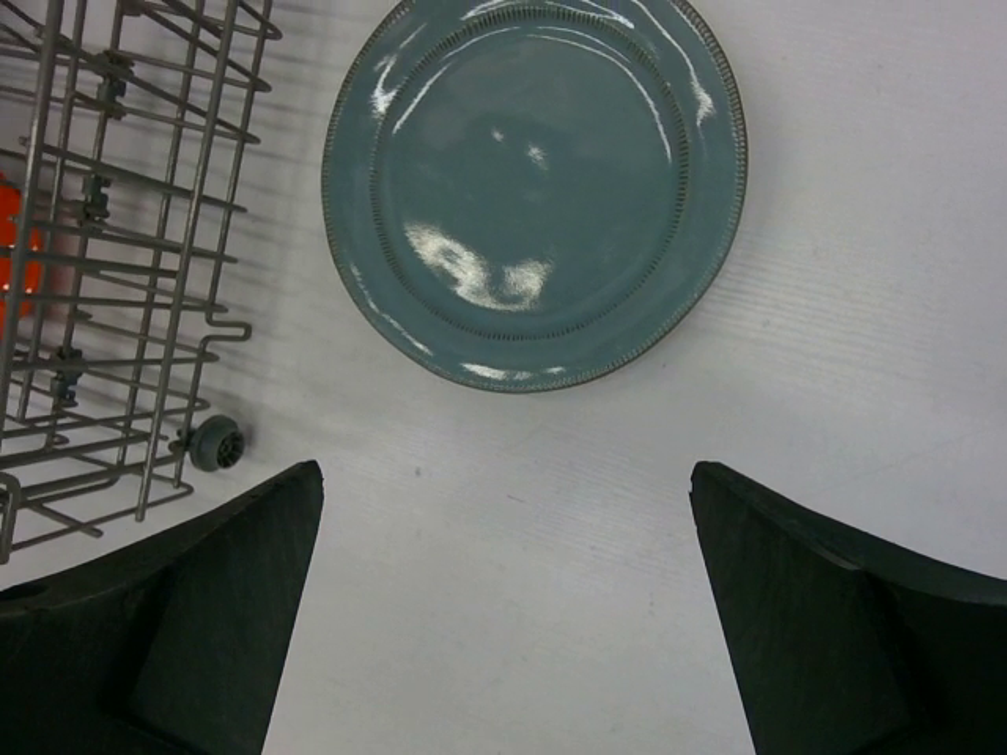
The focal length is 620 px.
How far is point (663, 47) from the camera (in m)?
0.279
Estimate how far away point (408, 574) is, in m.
0.384
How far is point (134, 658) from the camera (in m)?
0.076
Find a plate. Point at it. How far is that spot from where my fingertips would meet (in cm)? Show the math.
Where the fingertips would meet: at (503, 479), depth ≈ 14.9 cm
Plate: at (537, 161), depth ≈ 30.9 cm
Forward = object depth − fingertip depth = 30.9 − 14.9 = 16.0 cm
Right of the fingertips ≈ 1.5 cm
Down from the fingertips ≈ -13.4 cm
Total distance = √(forward² + right² + down²) = √(16.0² + 1.5² + (-13.4)²) = 20.9 cm
